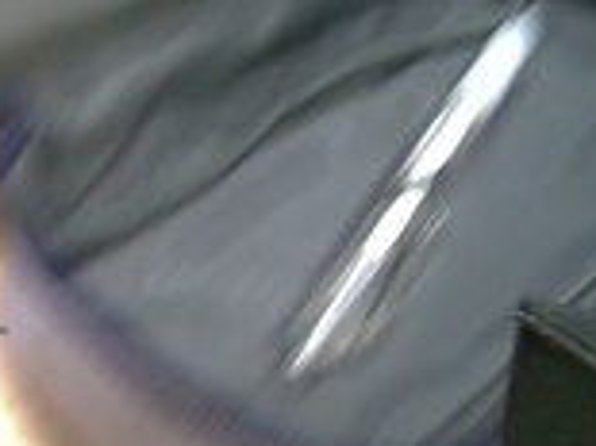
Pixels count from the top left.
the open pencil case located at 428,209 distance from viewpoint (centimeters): 22.6
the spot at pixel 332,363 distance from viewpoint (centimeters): 19.0
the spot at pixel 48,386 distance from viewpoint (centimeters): 17.0
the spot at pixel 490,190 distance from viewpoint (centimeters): 23.4
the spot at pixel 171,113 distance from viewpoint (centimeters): 20.8
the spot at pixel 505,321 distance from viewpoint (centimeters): 20.8
